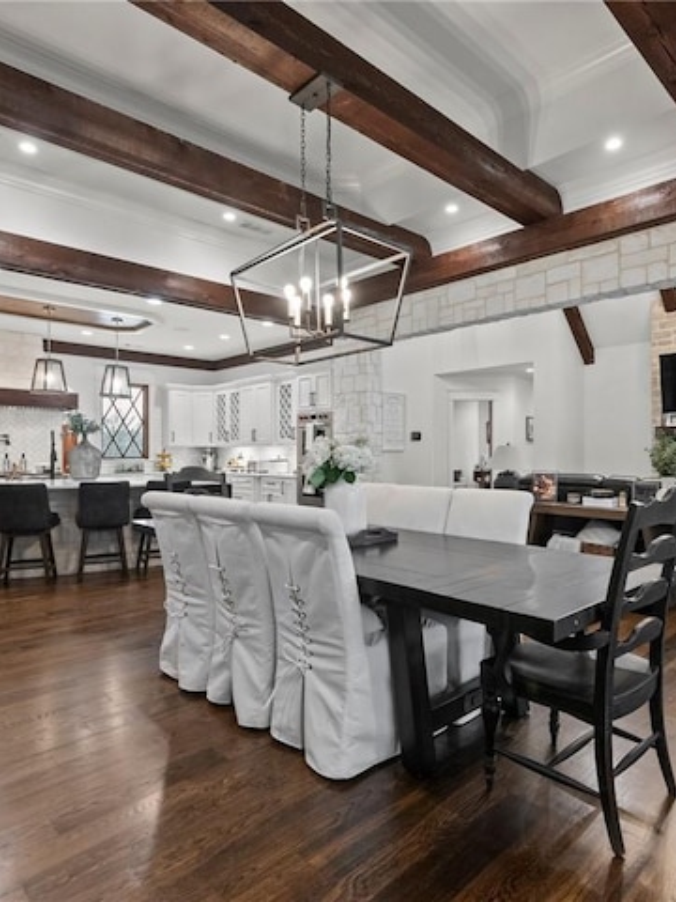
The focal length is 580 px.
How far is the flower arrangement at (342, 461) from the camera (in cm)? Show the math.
Edges: (304, 463), (372, 463)
Real span ≈ 32.3 cm
Span in pixels = 372 - 304 = 68 px
Distance from the camera = focal length · real span / span in pixels = 580 · 32.3 / 68 = 275.5 cm
